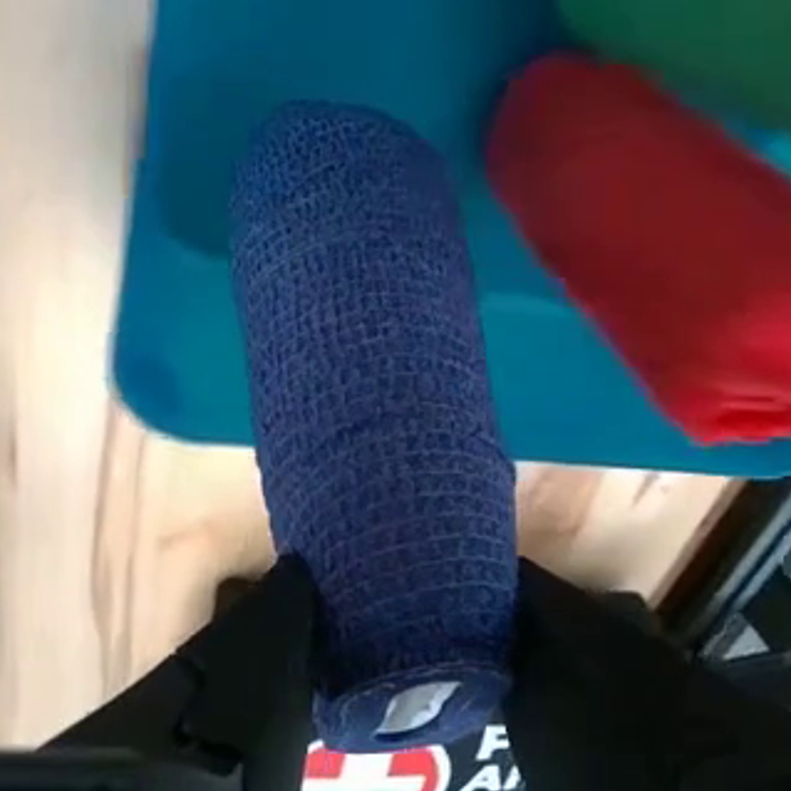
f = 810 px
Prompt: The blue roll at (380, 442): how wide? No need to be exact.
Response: That'd be about 33 millimetres.

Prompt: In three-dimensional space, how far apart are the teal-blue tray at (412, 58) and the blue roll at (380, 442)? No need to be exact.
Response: roughly 128 millimetres

